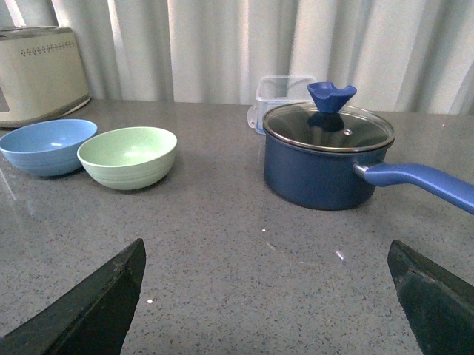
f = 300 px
Operator: Is a left pan the correct fix for the blue bowl @ (x=35, y=154) being off-centre?
[A] no
[B] yes
Robot: B
Operator: Hit the blue bowl @ (x=35, y=154) from its right side, as seen in the image: would it move toward the picture's middle?
[A] yes
[B] no
Robot: B
